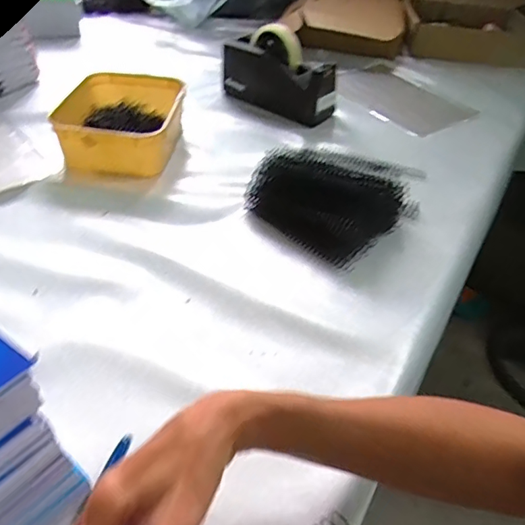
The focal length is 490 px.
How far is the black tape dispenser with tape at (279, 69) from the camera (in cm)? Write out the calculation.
Edges: (222, 75), (336, 75)
True size ≈ 18.9 cm
Size in pixels = 336 - 222 = 114 px
Depth = focal length × true size / size in pixels = 490 × 18.9 / 114 = 81.2 cm
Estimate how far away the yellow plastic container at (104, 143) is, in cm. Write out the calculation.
Edges: (48, 117), (181, 117)
True size ≈ 19.3 cm
Size in pixels = 181 - 48 = 133 px
Depth = focal length × true size / size in pixels = 490 × 19.3 / 133 = 71.1 cm
